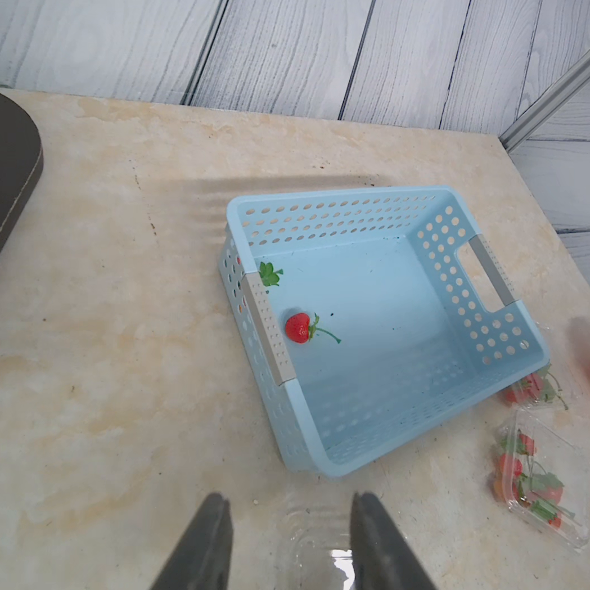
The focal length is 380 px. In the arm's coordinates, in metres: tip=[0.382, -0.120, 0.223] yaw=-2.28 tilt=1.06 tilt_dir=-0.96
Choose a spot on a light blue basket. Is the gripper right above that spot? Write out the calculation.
Light blue basket: pixel (363, 249)
Where the gripper would land: (155, 515)
Gap right in the picture ≈ 0.197 m
Gap up in the picture ≈ 0.253 m
Picture right, in the arm's axes = (cos(yaw), sin(yaw)) = (cos(-2.28), sin(-2.28)) = (-0.651, -0.759)
Picture up, in the arm's axes = (-sin(yaw), cos(yaw)) = (0.759, -0.651)
Move = gap right × picture right + gap up × picture up = 0.197 × (-0.651, -0.759) + 0.253 × (0.759, -0.651) = (0.064, -0.314) m
Goal = tip + move = (0.382, -0.120) + (0.064, -0.314) = (0.446, -0.434) m
Length of the move = √(0.064² + (-0.314)²) = 0.320 m
Lined up (within 0.02 m)? 0.320 ≥ 0.02, so no
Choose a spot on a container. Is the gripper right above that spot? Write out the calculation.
Container: pixel (543, 483)
Where the gripper would land: (155, 515)
Gap right in the picture ≈ 0.384 m
Gap up in the picture ≈ 0.027 m
Picture right, in the arm's axes = (cos(yaw), sin(yaw)) = (cos(-2.28), sin(-2.28)) = (-0.651, -0.759)
Picture up, in the arm's axes = (-sin(yaw), cos(yaw)) = (0.759, -0.651)
Move = gap right × picture right + gap up × picture up = 0.384 × (-0.651, -0.759) + 0.027 × (0.759, -0.651) = (-0.229, -0.309) m
Goal = tip + move = (0.382, -0.120) + (-0.229, -0.309) = (0.153, -0.429) m
Length of the move = √((-0.229)² + (-0.309)²) = 0.385 m
Lined up (within 0.02 m)? 0.385 ≥ 0.02, so no
